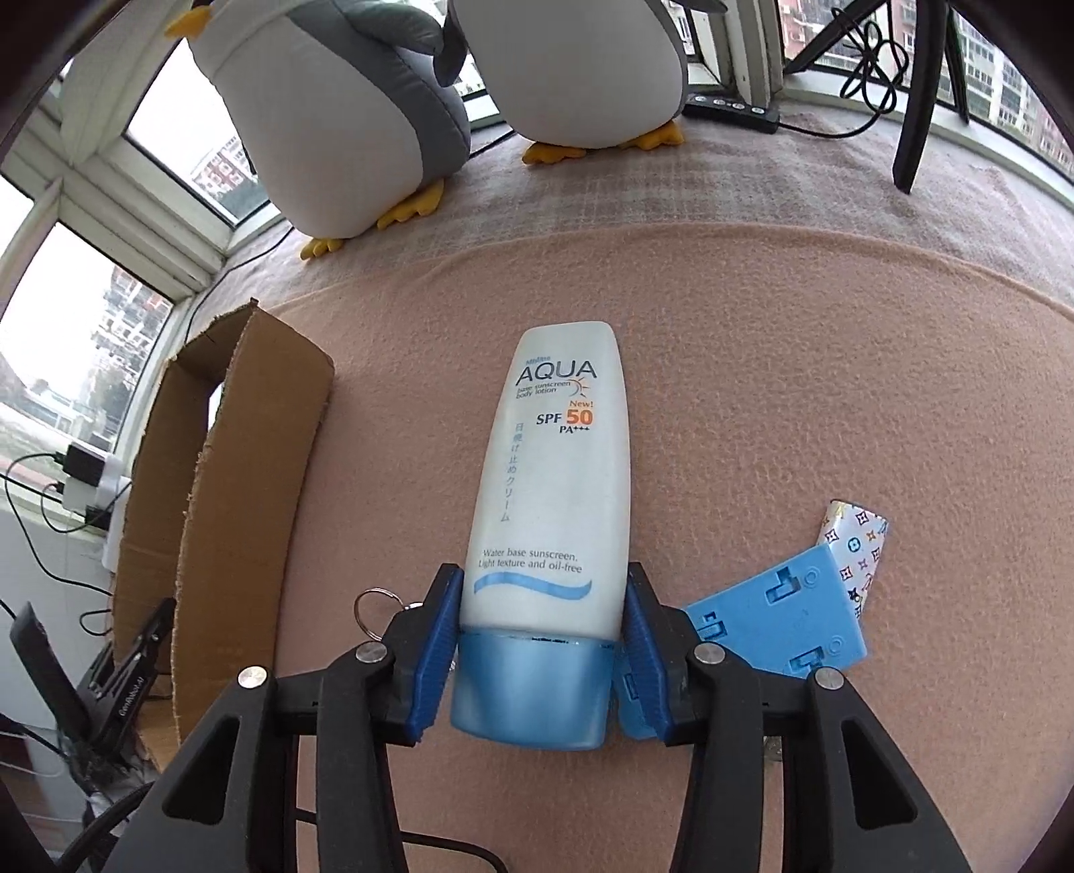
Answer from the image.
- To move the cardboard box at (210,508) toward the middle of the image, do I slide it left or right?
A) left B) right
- B)
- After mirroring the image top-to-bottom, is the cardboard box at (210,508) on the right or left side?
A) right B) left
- B)
